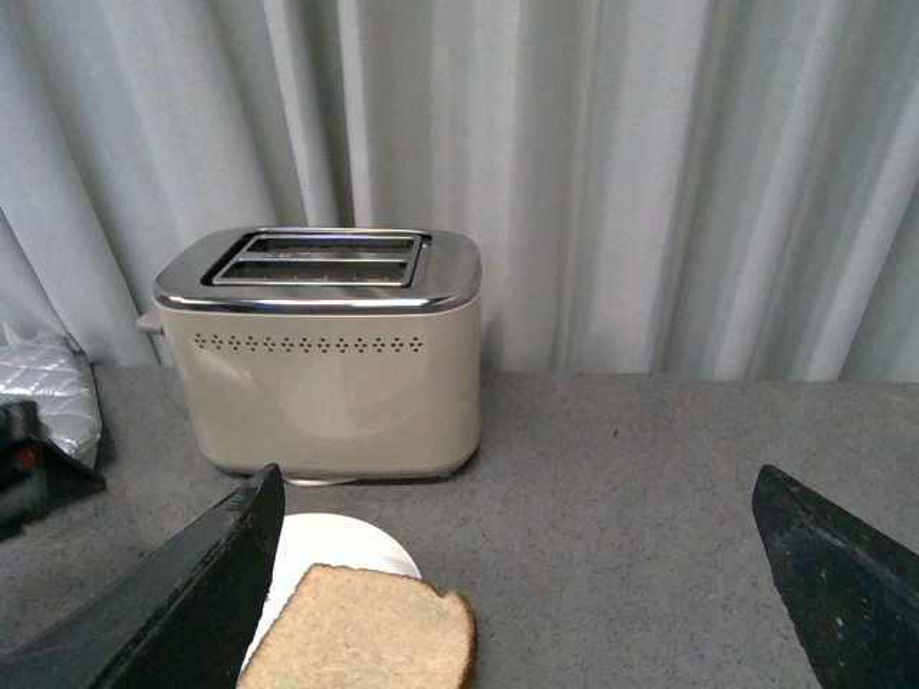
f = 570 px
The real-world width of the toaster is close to 23 cm.
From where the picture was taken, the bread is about 36 cm away.
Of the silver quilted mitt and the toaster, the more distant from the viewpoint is the silver quilted mitt.
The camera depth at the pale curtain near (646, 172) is 55 cm.
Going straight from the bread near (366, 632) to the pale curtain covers 46 cm.
